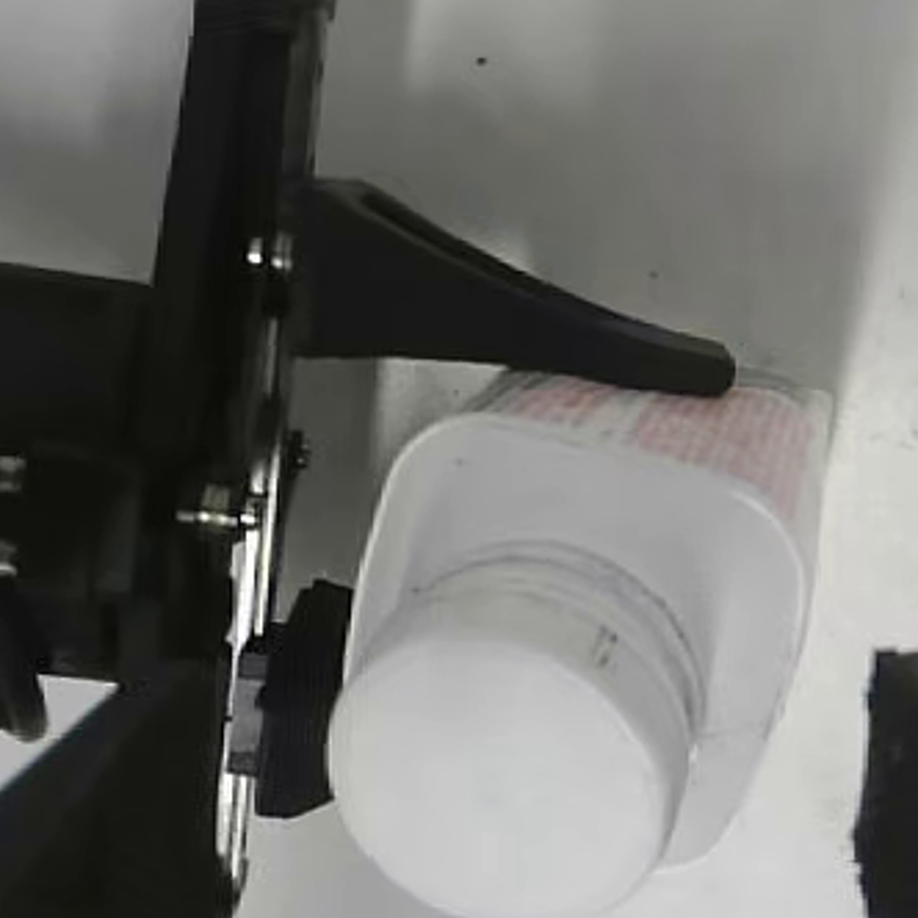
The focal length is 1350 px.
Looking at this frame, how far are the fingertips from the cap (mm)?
Right now, the cap is 23 mm from the gripper tips.
